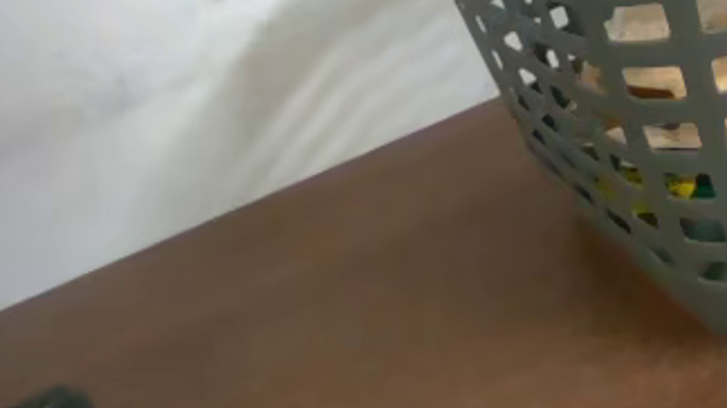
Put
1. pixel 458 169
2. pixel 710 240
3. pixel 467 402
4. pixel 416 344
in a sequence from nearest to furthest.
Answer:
pixel 710 240 < pixel 467 402 < pixel 416 344 < pixel 458 169

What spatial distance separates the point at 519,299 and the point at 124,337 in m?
0.296

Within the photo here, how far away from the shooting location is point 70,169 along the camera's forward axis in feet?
2.076

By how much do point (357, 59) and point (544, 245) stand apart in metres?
0.259

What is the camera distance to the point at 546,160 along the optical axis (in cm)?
39.6

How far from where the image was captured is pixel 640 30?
22.0 centimetres

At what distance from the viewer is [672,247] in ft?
0.939

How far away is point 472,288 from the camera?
0.423 meters

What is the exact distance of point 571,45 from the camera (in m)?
0.250

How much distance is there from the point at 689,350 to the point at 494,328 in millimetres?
105

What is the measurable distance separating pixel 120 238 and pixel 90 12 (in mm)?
194

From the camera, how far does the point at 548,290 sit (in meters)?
0.392

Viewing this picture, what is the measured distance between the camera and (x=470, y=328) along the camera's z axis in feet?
1.293

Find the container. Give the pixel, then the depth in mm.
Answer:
(707,97), 215 mm

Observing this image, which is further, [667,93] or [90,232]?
[90,232]

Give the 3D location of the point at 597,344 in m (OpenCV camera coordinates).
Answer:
(0.114, 0.068, 0.343)

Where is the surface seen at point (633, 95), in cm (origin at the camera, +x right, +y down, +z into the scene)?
(9.4, -3.8, 24.0)

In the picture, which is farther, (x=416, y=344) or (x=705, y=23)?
(x=416, y=344)
